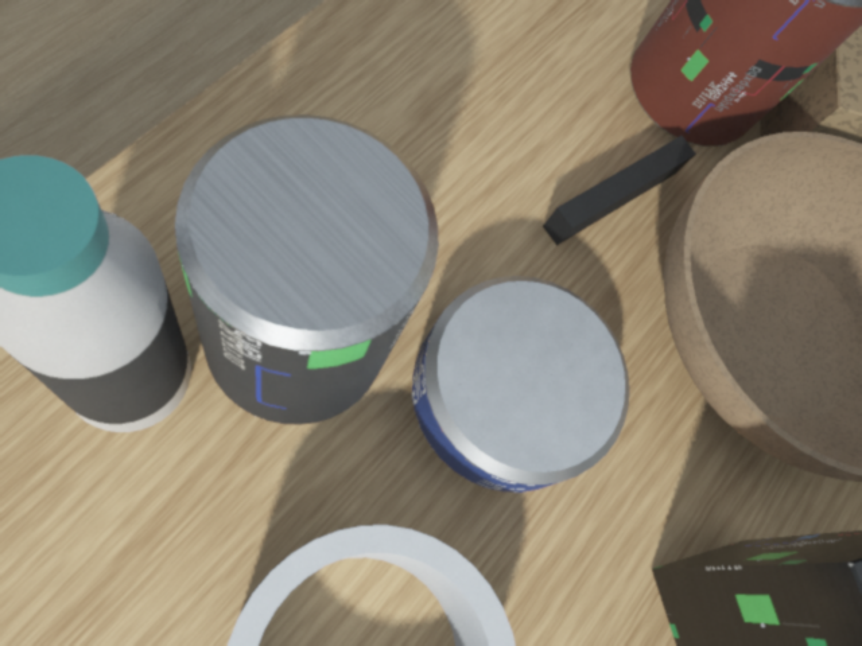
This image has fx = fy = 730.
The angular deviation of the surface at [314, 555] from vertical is 90 degrees.
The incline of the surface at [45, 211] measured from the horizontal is 0 degrees.
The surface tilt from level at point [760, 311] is 0 degrees.
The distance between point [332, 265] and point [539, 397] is 11.6 cm.
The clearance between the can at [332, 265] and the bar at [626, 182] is 9.2 cm.
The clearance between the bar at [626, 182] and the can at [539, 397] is 3.6 cm.
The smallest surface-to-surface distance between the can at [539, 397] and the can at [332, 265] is 1.3 cm.
